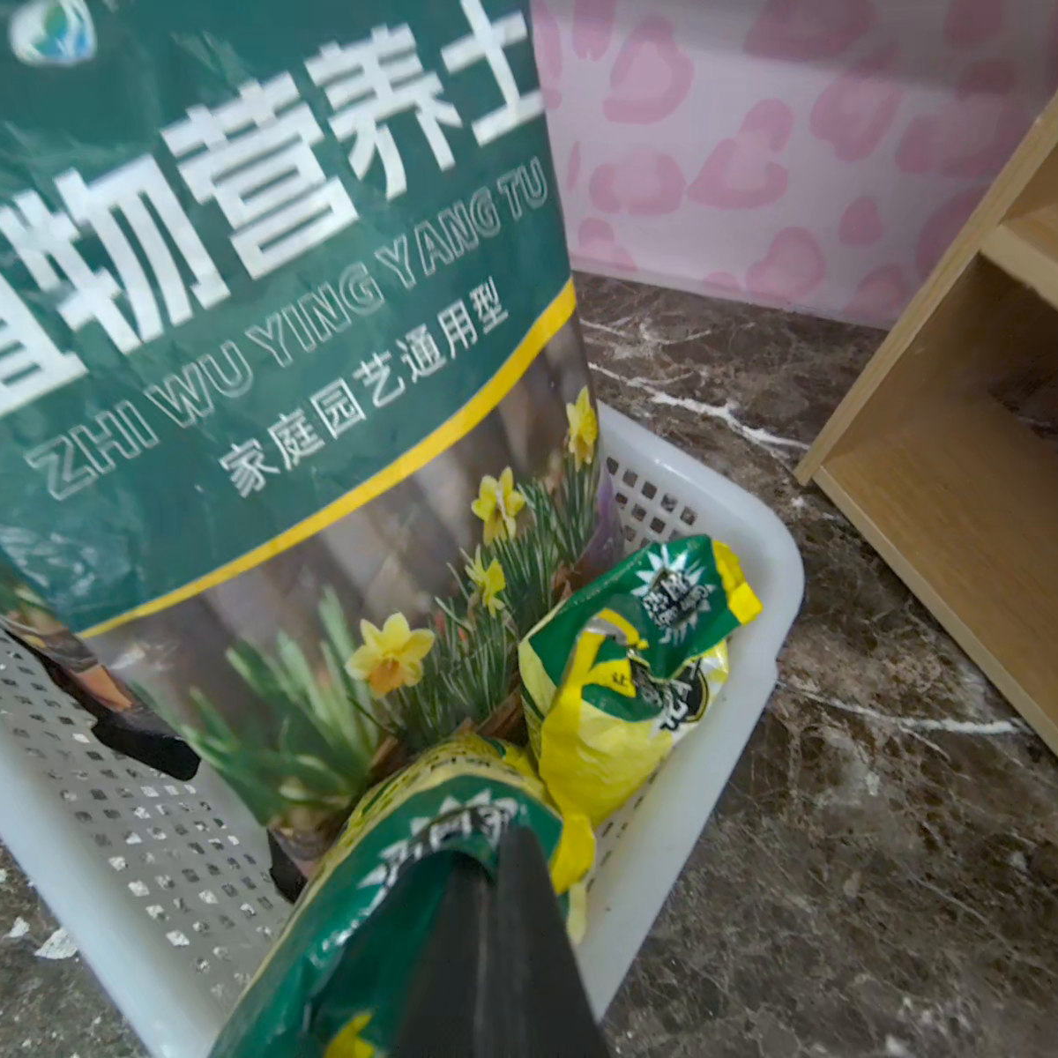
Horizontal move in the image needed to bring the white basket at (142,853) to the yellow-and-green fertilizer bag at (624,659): right.
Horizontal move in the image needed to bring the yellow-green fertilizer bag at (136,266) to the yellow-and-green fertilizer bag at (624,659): right.
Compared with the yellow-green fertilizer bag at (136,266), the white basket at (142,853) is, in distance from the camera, farther.
